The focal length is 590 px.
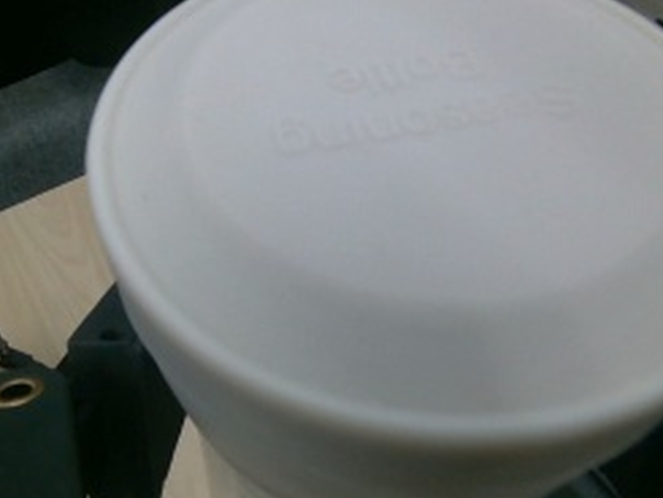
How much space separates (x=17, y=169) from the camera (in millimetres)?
1425

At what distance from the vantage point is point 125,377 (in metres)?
0.072

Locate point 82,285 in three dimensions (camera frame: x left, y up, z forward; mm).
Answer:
(241, -35, 561)

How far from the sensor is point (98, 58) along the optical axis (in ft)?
4.517

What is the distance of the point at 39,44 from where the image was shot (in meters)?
1.265

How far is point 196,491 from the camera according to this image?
1.454ft

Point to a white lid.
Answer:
[437, 185]

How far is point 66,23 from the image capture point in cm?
126.5

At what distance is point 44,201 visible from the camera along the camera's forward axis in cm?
62.3

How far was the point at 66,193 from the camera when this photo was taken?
0.631 m

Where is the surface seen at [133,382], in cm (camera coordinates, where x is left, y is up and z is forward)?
(2.5, -1.7, 7.2)
